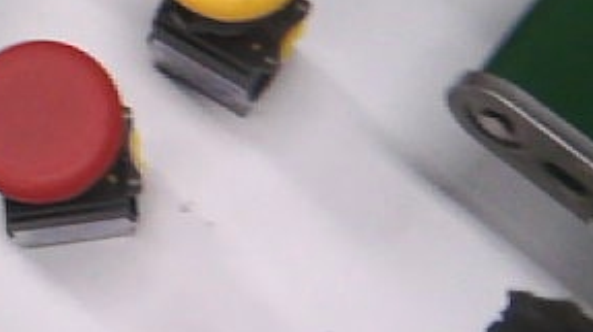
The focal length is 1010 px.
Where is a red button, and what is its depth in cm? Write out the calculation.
Location: (38, 110)
Edge pixels: (42, 42), (42, 203)
Size in pixels = 203 - 42 = 161 px
Actual size ~ 3.8 cm
Depth = focal length * actual size / size in pixels = 1010 * 3.8 / 161 = 23.8 cm
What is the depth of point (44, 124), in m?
0.226
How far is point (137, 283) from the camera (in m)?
0.290
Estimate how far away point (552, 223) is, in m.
0.294
